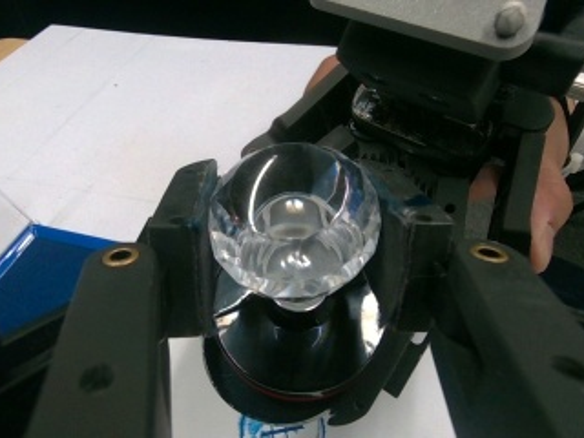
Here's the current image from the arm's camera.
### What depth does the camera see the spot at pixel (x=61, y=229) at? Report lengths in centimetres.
26.6

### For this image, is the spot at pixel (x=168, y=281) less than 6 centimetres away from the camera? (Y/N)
N

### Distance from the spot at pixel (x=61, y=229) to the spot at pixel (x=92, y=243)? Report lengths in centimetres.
4.6

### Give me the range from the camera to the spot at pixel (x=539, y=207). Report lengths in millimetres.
136

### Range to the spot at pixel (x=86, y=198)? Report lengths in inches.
11.3

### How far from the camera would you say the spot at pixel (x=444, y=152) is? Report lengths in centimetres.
13.2

